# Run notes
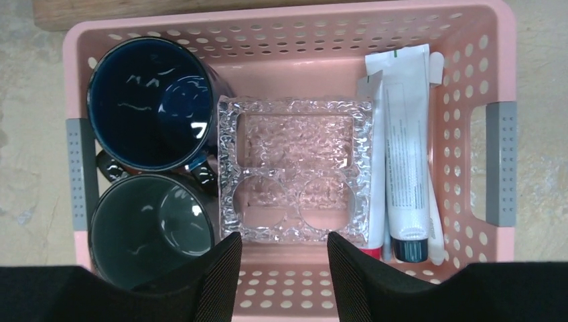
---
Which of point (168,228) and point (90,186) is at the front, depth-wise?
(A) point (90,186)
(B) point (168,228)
(A)
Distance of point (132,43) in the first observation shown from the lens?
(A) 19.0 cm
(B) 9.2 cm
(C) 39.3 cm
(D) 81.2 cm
(A)
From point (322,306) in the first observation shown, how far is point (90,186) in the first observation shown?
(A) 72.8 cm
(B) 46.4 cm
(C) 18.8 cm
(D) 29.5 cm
(C)
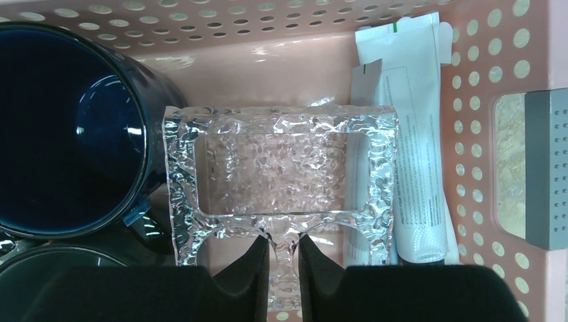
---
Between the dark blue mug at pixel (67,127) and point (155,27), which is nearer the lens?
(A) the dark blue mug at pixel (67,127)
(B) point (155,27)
(B)
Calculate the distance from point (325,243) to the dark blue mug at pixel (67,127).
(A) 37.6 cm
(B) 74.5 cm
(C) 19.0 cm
(C)
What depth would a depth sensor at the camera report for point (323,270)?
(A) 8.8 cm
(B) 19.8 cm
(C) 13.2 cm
(A)
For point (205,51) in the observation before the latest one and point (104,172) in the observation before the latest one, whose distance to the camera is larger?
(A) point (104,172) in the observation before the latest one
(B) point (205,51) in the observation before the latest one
(B)
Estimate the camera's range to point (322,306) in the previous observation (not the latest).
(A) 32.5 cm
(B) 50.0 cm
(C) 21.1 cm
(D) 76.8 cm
(C)
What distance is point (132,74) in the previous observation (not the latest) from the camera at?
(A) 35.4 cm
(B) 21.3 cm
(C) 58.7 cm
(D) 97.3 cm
(B)
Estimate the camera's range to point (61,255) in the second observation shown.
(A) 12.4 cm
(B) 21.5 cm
(A)
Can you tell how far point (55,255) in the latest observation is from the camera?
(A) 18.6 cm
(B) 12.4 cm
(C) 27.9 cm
(B)
